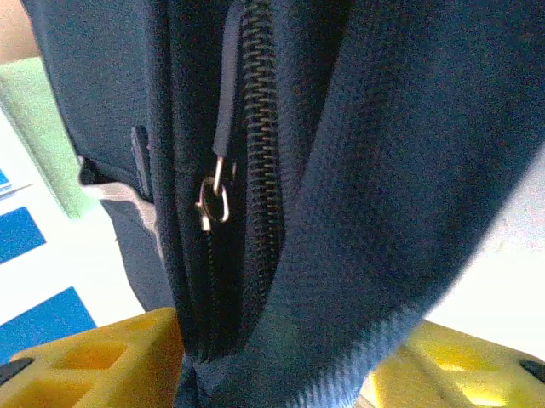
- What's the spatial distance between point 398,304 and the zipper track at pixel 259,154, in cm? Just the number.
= 4.2
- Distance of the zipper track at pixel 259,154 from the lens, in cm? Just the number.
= 7.6
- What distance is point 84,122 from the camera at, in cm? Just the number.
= 22.3
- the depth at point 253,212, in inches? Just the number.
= 3.1
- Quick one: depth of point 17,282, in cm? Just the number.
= 67.0
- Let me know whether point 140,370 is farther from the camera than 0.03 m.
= Yes.
